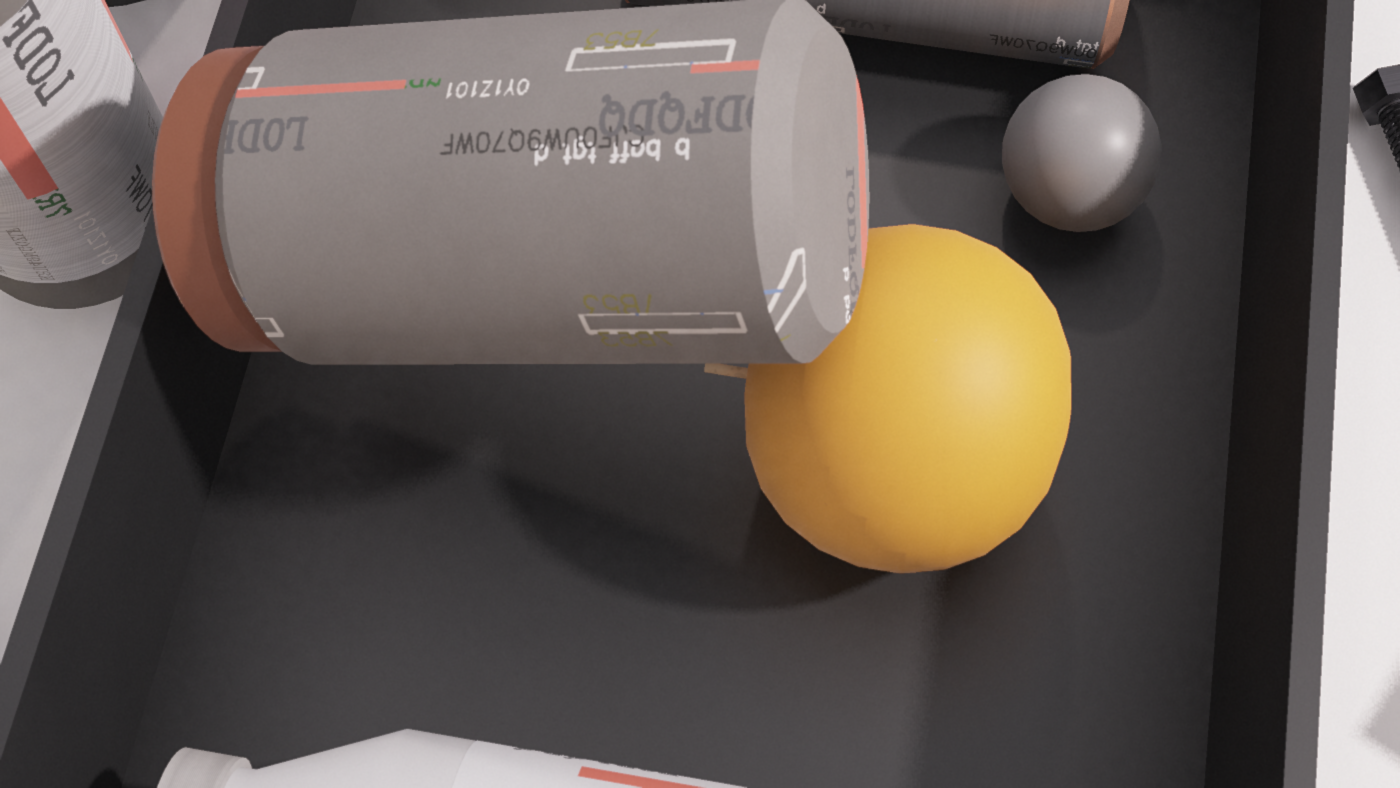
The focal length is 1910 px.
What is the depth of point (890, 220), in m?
0.503
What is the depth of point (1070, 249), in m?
0.499
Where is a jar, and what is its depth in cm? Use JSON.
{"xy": [523, 189], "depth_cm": 36.4}
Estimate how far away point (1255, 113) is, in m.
0.511
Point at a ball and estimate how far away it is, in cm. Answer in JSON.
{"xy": [1081, 153], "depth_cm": 46.9}
